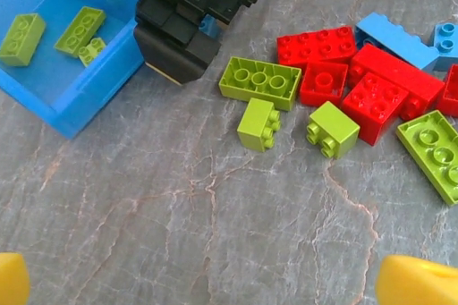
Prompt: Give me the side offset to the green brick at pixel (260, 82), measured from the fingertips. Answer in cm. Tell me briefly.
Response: 5.2cm to the right, roughly.

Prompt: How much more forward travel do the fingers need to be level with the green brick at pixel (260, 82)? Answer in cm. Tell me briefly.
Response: Approximately 23.4cm.

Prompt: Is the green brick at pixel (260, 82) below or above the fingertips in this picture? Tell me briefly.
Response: In the picture, the green brick at pixel (260, 82) is above the fingertips.

